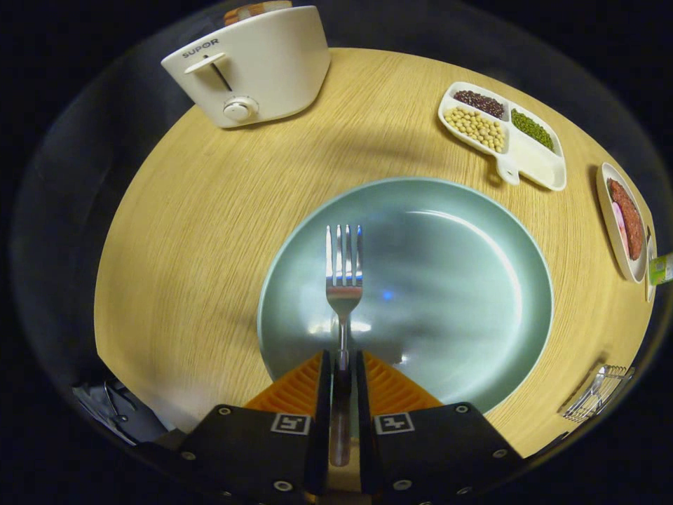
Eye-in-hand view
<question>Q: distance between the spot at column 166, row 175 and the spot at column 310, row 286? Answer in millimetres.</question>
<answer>264 mm</answer>
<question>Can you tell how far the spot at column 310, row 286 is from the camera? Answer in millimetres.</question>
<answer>160 mm</answer>
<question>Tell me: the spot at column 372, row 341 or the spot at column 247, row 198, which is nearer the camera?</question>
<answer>The spot at column 372, row 341</answer>
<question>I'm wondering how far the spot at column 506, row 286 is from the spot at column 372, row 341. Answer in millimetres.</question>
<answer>114 mm</answer>
